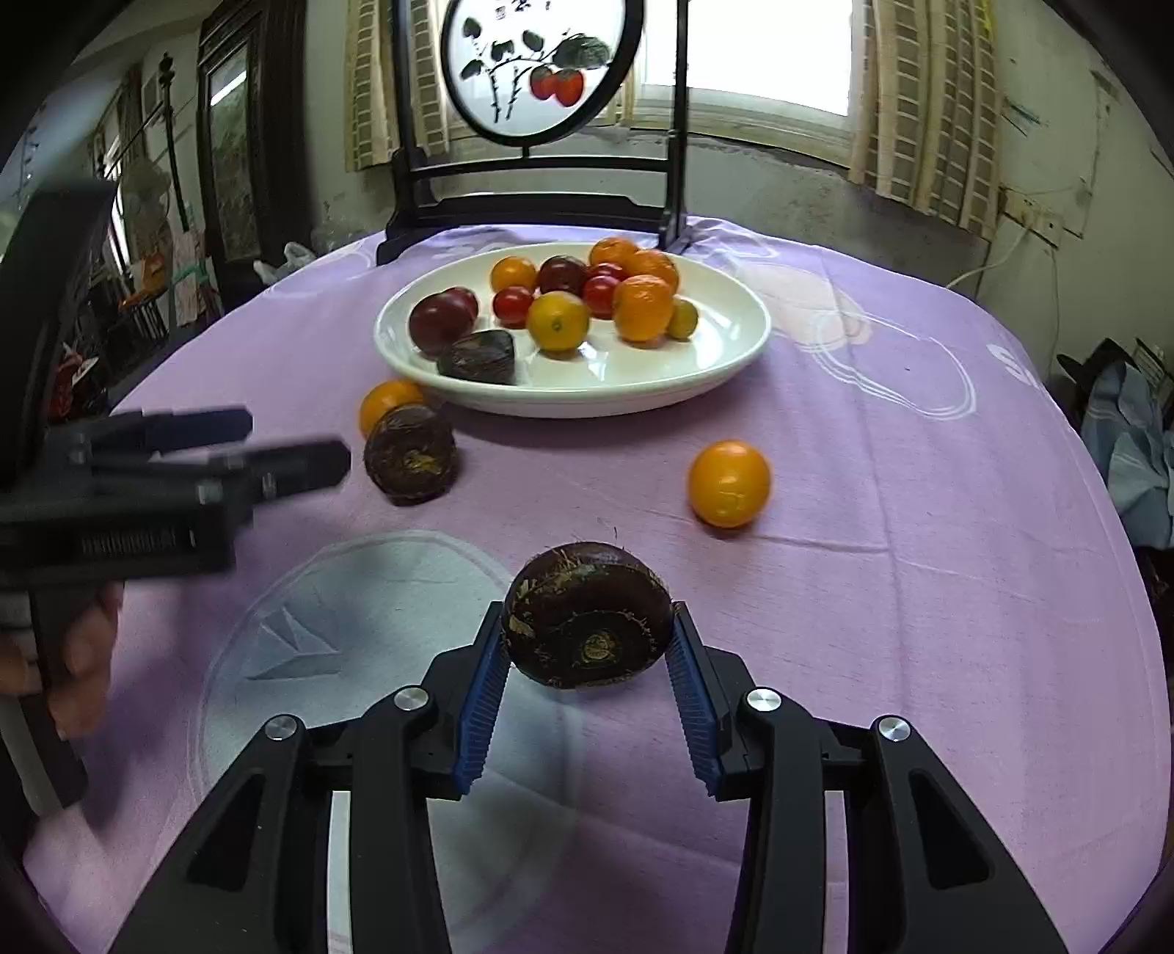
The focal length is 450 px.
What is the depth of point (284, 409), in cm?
24.6
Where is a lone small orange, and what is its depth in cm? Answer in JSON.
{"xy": [728, 483], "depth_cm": 16.6}
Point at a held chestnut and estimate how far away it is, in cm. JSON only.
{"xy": [588, 617], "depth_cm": 9.9}
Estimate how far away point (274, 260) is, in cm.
108.2
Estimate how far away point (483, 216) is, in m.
0.458
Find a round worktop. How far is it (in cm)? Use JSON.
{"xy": [918, 514], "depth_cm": 18.2}
